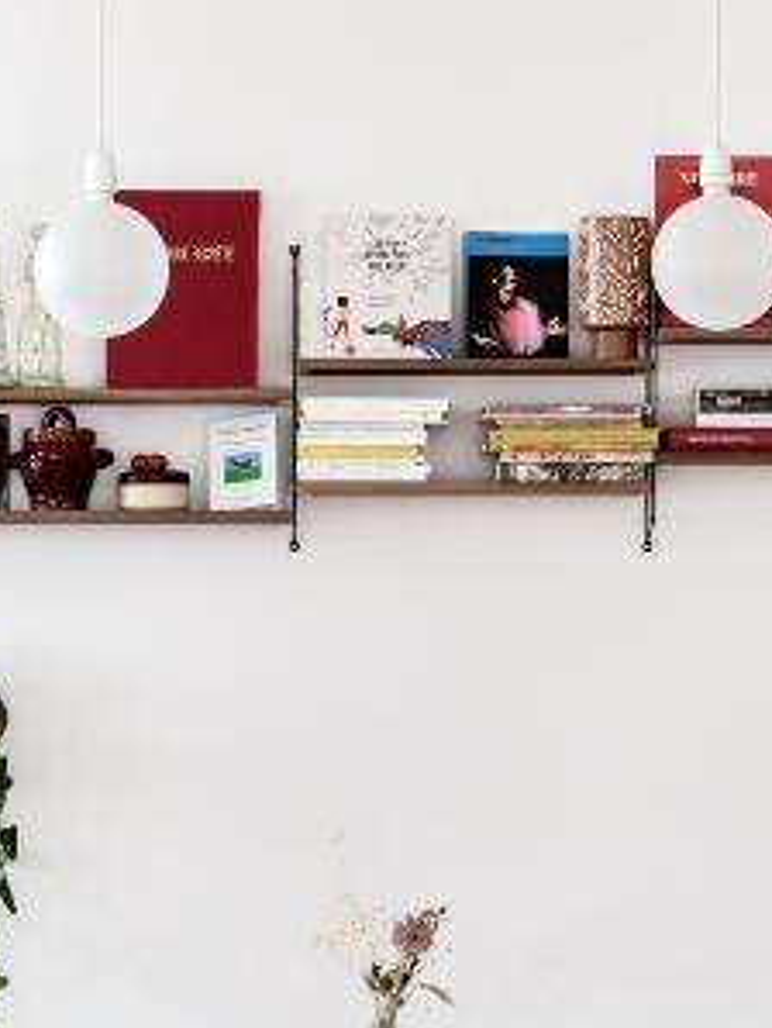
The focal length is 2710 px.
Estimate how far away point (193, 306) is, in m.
4.85
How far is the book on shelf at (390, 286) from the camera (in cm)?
485.2
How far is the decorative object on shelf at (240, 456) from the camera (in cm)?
482.8
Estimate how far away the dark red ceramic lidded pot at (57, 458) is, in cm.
477.7
